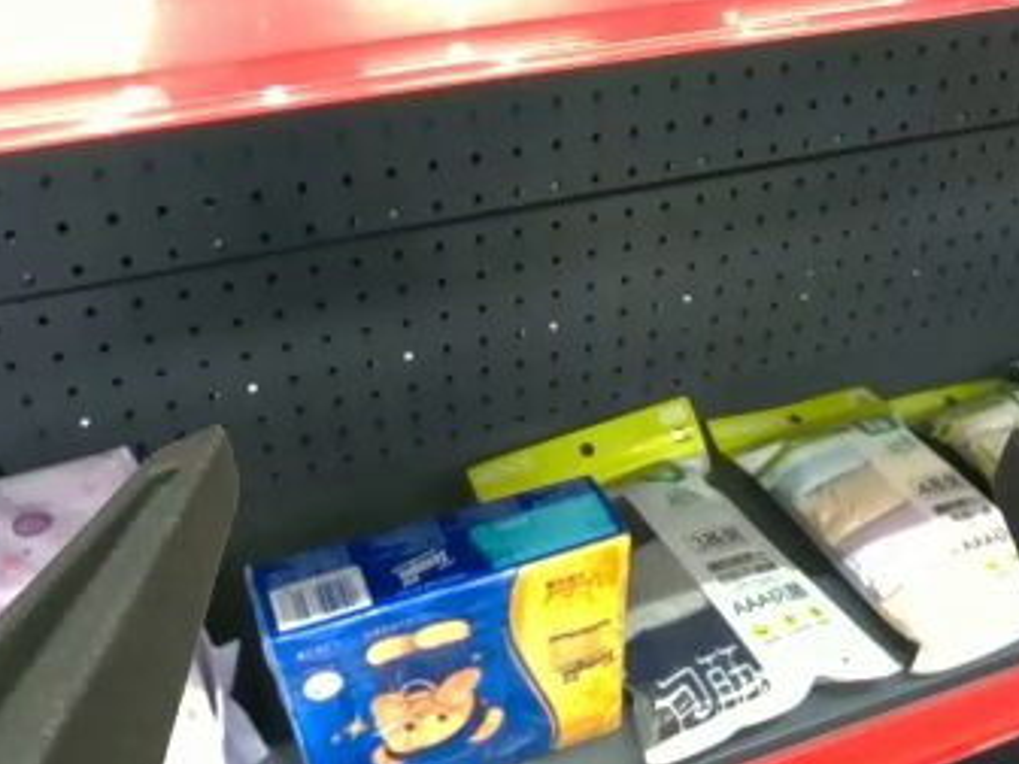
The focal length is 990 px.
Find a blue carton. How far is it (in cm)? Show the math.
Pixel: (438, 653)
Edges: (284, 701), (625, 585)
Size in pixels = sqrt((625 - 284)**2 + (701 - 585)**2) = 360 px
Real size ~ 15.7 cm
Distance from the camera = focal length * real size / size in pixels = 990 * 15.7 / 360 = 43.2 cm
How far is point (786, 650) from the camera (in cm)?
52.5
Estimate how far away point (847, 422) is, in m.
0.705
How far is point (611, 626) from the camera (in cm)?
46.8
